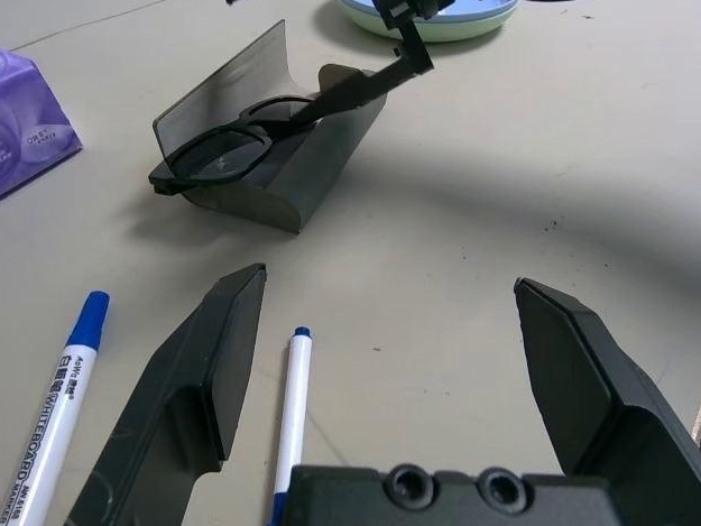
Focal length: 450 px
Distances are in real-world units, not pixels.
Query: What's the distance between the spot at <80, 40> and the spot at <18, 390>? Reply in plain English.
Result: The direct distance between the spot at <80, 40> and the spot at <18, 390> works out to 0.38 m.
Query: Is the spot at <114, 389> less than 0.09 m away from where the picture was taken?
Result: no
Query: Could you estimate how far the spot at <80, 40> is from the camera? Reply in plain English.
Result: The spot at <80, 40> is at a depth of 0.43 m.
Query: How much distance separates the camera from the spot at <412, 186>? Reply in plain English.
Result: From where the picture was taken, the spot at <412, 186> is about 0.29 m away.
Query: How far away does the spot at <563, 209> sit from the point where this was shot? Reply in plain English.
Result: The spot at <563, 209> sits 0.27 m from the camera.
Query: Could you check which is nearer to the camera, the spot at <250, 433> or the spot at <684, 203>? Reply in plain English.
Result: Depth-wise, of the spot at <250, 433> and the spot at <684, 203>, the nearer is the spot at <250, 433>.
Query: Is the separation between the spot at <18, 390> and the camera under 0.09 m?
Result: no
